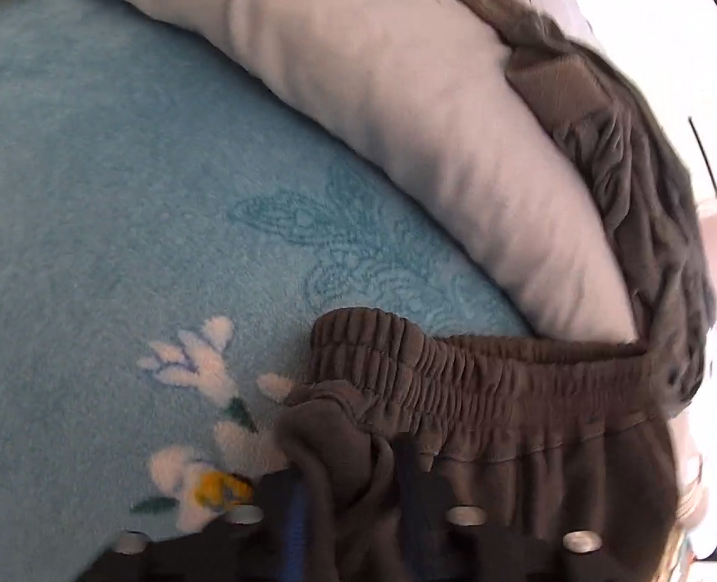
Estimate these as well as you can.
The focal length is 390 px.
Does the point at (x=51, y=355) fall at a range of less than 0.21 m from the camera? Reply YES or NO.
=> YES.
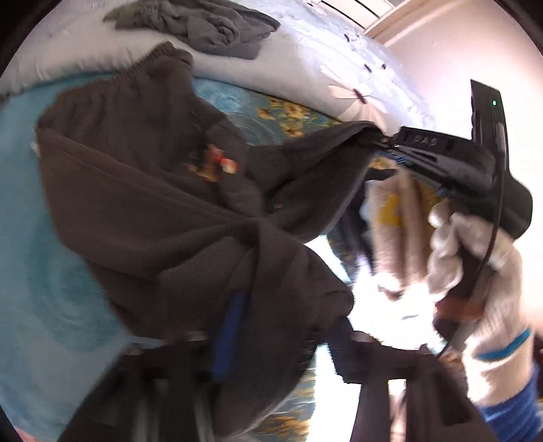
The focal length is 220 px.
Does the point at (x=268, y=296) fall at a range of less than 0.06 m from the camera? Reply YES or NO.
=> NO.
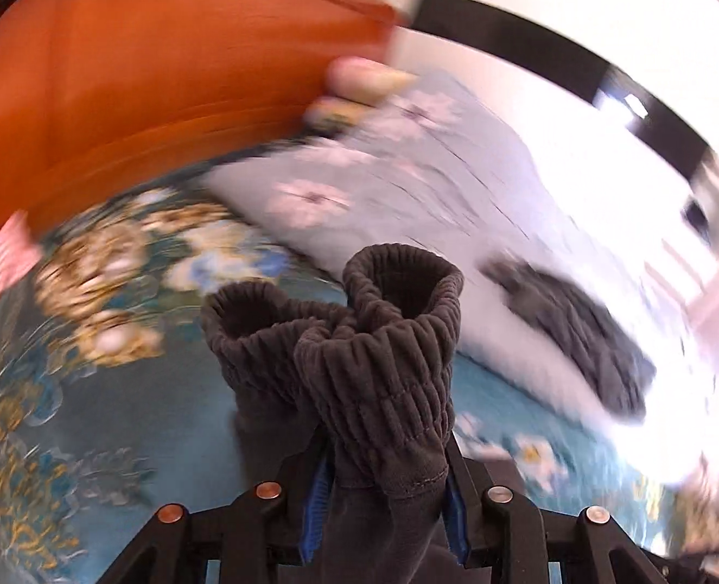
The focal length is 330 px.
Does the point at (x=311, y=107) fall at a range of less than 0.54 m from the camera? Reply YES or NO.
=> NO.
